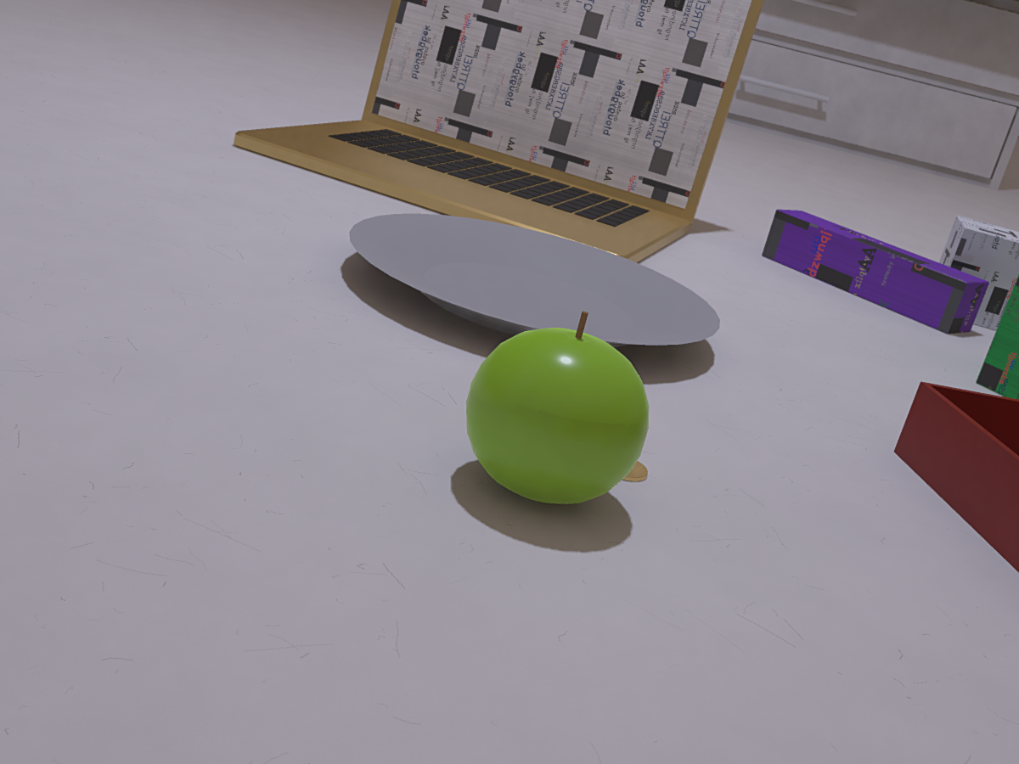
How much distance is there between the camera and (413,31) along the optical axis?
1.104 m

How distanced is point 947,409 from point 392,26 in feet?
2.338

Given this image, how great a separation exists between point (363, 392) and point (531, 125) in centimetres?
61.1

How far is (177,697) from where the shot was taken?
11.89 inches

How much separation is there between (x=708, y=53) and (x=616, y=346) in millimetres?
448

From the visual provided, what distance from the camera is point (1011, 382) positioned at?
0.775m

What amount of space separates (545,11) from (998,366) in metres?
0.517

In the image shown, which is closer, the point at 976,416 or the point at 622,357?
the point at 622,357

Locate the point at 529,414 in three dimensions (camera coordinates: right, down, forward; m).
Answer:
(0.007, 0.012, 0.426)

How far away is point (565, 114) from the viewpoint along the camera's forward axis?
1.067 m

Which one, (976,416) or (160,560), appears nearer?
(160,560)

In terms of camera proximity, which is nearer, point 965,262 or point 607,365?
point 607,365

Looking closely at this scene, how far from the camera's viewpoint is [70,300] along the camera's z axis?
0.543 metres

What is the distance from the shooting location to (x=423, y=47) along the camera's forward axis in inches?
43.41

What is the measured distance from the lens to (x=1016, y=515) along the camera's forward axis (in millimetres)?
516

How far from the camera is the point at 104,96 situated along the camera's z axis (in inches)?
39.40

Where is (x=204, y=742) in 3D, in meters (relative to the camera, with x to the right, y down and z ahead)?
(-0.075, 0.088, 0.289)
